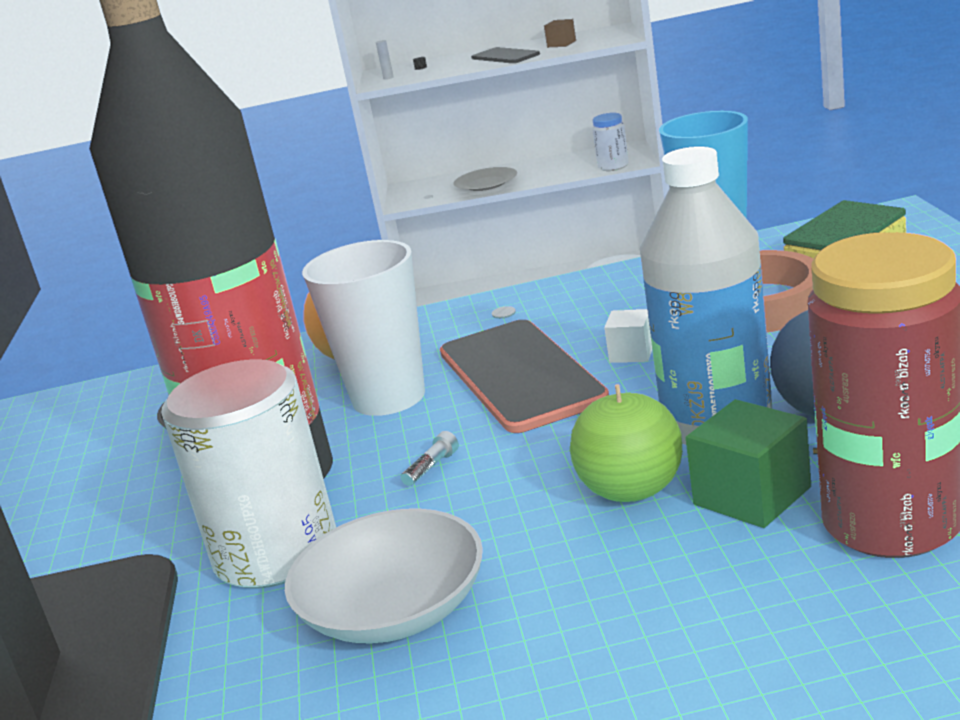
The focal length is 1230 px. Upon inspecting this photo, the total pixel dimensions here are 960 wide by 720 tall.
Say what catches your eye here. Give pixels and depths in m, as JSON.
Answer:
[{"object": "jar", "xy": [887, 392], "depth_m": 0.564}, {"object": "cup", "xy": [371, 322], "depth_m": 0.808}]

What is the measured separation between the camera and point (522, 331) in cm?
91.0

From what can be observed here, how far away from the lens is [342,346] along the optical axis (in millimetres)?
824

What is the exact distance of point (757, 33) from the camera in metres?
4.78

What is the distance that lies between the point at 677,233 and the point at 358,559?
253mm

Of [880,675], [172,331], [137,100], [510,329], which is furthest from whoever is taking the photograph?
[510,329]

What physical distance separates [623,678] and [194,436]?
0.825ft

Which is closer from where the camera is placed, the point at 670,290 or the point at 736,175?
the point at 670,290

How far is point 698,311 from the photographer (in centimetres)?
69.4

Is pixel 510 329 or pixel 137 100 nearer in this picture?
pixel 137 100

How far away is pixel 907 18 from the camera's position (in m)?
4.58

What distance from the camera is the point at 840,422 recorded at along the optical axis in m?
0.58

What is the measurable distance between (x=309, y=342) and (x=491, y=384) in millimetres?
205

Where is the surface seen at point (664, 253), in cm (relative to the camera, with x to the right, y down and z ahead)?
(10.4, -6.0, 69.1)

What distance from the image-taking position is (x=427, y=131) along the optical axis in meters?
2.81

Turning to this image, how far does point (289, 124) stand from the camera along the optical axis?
4.79 m

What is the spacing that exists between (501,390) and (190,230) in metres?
0.25

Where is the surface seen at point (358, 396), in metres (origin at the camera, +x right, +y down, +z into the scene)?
(-0.084, 0.025, 0.845)
